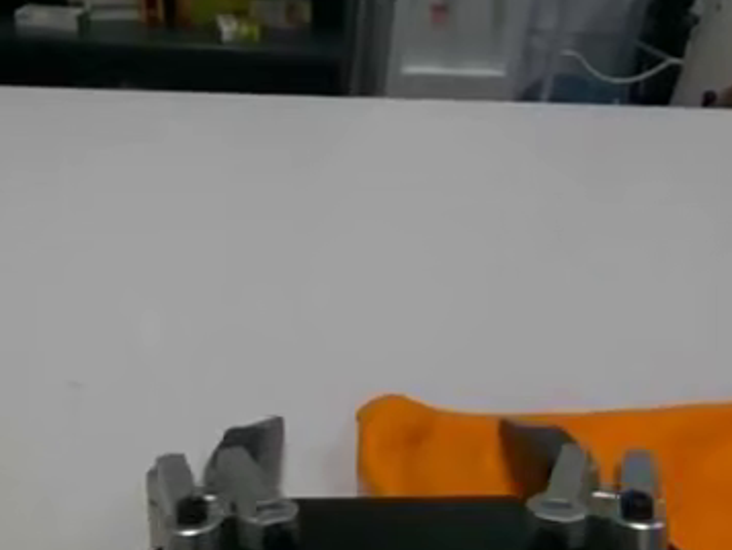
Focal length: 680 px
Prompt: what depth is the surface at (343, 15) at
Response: 1.6 m

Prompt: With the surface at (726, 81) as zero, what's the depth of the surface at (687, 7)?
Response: -0.3 m

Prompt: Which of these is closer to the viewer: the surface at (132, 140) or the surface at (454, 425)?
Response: The surface at (454, 425)

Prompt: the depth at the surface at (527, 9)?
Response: 1.4 m

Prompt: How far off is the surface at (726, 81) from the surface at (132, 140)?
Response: 2.0 m

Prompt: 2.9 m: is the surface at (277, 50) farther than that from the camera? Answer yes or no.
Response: No

